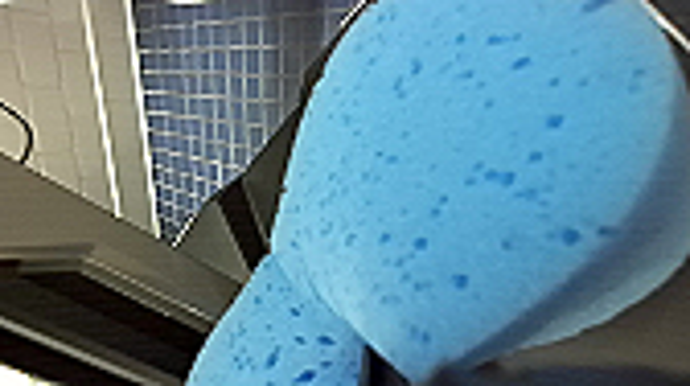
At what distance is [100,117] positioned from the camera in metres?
0.97

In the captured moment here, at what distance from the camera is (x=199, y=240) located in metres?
0.50

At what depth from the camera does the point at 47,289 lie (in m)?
0.20

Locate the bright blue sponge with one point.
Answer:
[462,186]

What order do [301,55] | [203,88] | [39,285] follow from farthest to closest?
[203,88] → [301,55] → [39,285]

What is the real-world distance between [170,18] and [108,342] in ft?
2.96

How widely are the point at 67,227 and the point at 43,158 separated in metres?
0.87

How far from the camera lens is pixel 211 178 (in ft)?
3.06

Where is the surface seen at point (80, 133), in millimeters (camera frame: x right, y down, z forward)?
(-667, -164, 932)

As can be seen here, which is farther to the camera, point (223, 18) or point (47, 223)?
point (223, 18)

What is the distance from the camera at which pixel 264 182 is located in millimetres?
466

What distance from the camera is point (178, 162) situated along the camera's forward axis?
1006 millimetres

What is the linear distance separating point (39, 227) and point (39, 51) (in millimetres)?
896

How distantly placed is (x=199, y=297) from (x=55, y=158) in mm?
915

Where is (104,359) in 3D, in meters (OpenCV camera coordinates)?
(-0.127, 0.090, 0.196)

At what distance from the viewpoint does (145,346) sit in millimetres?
208

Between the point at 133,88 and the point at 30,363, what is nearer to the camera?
the point at 30,363

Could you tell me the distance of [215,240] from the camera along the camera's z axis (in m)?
0.48
